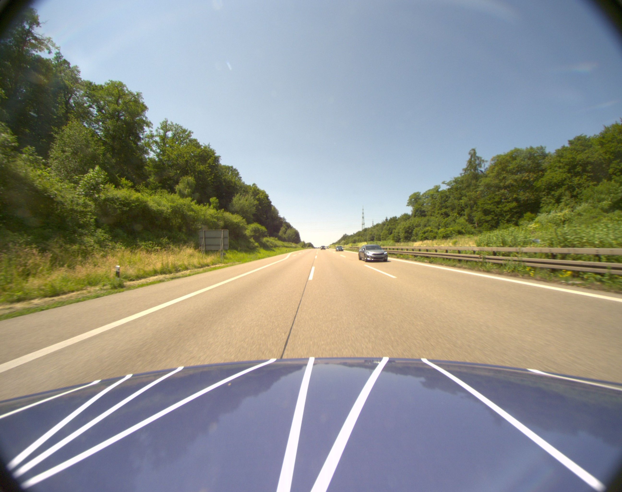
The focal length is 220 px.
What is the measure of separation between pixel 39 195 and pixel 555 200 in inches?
3256

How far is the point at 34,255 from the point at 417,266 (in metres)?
20.3

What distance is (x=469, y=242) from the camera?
159 ft

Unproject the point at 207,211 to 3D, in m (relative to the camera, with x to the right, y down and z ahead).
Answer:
(-14.75, -5.19, 30.66)

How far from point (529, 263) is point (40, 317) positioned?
1614 centimetres

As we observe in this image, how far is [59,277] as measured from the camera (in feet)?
29.8

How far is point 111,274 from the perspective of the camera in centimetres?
1099

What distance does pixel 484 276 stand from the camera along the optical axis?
32.4 feet

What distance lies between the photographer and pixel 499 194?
65.8 meters

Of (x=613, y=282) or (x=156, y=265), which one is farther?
(x=156, y=265)

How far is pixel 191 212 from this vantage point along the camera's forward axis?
26.3 meters

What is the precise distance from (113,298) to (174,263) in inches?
305

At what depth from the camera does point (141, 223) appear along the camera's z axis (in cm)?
1889

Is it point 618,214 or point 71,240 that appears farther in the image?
point 618,214

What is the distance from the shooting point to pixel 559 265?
7.43 metres

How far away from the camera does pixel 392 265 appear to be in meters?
15.8

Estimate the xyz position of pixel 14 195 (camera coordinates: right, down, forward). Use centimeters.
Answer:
(-1442, -257, 1057)

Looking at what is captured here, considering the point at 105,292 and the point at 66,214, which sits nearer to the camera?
the point at 105,292

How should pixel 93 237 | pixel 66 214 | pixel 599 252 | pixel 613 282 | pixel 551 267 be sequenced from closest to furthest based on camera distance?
1. pixel 613 282
2. pixel 599 252
3. pixel 551 267
4. pixel 66 214
5. pixel 93 237

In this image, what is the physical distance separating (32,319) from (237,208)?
5894 centimetres

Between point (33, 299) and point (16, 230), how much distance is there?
694cm

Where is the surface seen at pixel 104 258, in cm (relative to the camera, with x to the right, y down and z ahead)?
(-1213, 59, 1274)

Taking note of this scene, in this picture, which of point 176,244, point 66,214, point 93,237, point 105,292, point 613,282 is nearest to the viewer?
point 613,282
